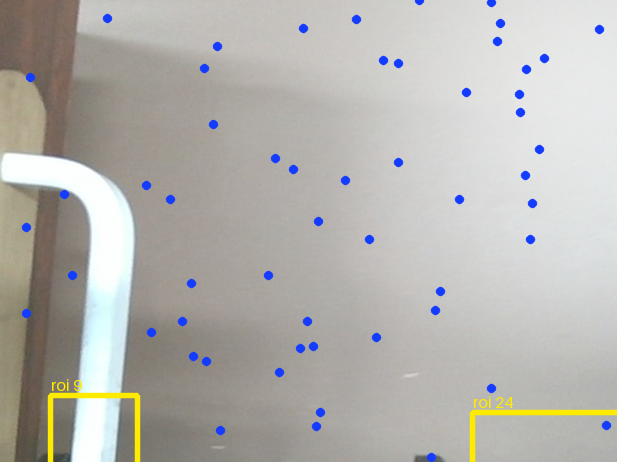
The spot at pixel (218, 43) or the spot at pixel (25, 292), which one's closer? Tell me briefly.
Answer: Should be the spot at pixel (25, 292).
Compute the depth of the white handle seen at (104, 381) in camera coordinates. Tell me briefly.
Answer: 13.8 centimeters.
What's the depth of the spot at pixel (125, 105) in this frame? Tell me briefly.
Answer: 29.4 centimeters or so.
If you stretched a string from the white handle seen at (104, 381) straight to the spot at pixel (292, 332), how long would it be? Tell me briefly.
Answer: Approximately 15.1 centimeters.
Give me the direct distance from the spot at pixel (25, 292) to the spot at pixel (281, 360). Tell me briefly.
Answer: approx 15.1 centimeters
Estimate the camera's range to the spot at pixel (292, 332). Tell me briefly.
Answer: Its depth is about 28.2 centimeters.
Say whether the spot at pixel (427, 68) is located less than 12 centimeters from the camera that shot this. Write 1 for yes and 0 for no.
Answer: 0
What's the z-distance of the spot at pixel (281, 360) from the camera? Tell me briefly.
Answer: Looks like 28.1 centimeters.
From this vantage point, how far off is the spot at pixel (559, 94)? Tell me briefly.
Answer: 28.5 centimeters from the camera.
